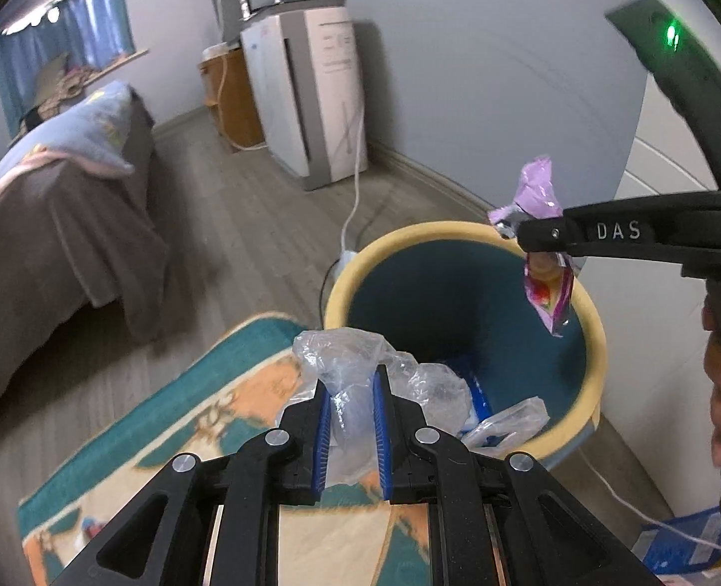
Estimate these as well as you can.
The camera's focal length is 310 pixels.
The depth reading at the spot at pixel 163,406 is 228 millimetres.
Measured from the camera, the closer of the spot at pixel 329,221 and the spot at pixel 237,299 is the spot at pixel 237,299.
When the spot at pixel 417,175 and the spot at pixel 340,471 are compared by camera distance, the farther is the spot at pixel 417,175.
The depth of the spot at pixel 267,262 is 709 millimetres.
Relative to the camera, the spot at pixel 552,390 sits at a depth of 266 millimetres.
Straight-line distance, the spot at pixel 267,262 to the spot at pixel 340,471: 654 millimetres.
